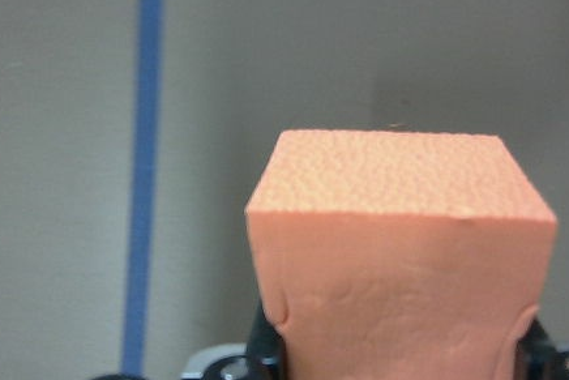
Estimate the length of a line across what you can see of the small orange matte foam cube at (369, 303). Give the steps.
True size ≈ 5.7 cm
Edge pixels: (263, 299), (537, 310)
Apparent size = √((537 - 263)² + (310 - 299)²) = 274 px
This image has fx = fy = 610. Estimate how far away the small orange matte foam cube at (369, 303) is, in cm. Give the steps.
Depth = focal length · true size / apparent size = 610 · 5.7 / 274 = 12.7 cm
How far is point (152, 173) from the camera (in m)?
0.26
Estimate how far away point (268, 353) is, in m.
0.12
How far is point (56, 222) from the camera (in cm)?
26.4
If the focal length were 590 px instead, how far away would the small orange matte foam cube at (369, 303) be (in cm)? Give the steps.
Depth = focal length · true size / apparent size = 590 · 5.7 / 274 = 12.3 cm
